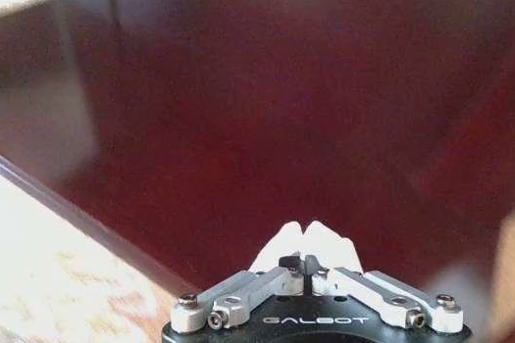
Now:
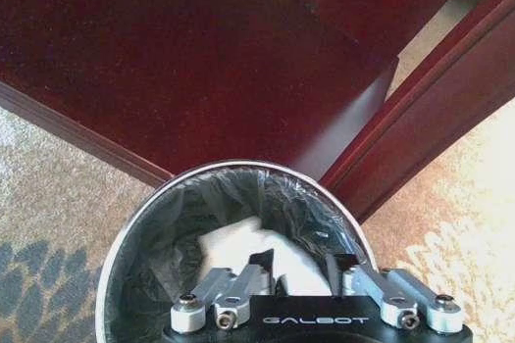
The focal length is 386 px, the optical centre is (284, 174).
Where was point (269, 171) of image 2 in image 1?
out of view
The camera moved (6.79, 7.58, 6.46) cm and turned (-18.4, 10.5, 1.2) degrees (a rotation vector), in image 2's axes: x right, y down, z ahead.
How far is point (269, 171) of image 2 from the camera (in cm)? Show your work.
Match in image 1: out of view, so can't triangulate
Estimated depth ≈ 35.9 cm
